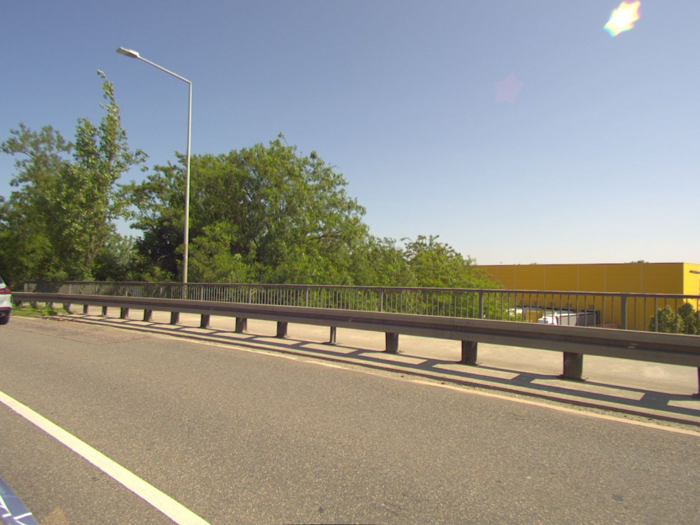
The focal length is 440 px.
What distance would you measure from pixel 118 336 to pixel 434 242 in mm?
31634

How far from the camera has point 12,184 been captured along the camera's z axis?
2519 cm

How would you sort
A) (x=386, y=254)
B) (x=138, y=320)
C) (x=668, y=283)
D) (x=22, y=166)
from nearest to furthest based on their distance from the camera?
1. (x=138, y=320)
2. (x=386, y=254)
3. (x=22, y=166)
4. (x=668, y=283)

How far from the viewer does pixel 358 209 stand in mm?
23871

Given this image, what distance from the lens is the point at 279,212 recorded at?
63.9ft

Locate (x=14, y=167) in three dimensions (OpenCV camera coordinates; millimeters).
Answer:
(-21185, -5813, 26763)

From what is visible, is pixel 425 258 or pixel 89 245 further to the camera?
pixel 425 258

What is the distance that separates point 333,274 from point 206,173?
9.07 metres

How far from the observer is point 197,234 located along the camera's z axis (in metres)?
20.6

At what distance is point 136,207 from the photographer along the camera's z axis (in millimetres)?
26426

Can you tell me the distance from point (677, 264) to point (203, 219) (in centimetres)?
8663

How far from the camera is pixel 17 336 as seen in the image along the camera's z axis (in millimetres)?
10173

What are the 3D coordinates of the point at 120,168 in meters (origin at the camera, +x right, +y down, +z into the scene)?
(-11.90, -4.75, 22.17)

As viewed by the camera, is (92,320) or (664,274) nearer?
(92,320)

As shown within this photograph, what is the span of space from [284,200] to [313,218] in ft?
7.57

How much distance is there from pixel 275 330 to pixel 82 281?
16076mm

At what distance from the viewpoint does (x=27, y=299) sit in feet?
37.1

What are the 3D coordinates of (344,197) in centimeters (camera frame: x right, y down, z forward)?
(-33, -332, 2308)

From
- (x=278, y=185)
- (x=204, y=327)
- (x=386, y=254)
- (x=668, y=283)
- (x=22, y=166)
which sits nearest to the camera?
(x=204, y=327)

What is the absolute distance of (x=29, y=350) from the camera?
8174 millimetres

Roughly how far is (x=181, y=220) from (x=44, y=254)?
419 inches

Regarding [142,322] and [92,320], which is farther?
[92,320]

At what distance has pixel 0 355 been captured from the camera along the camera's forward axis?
7.64 meters
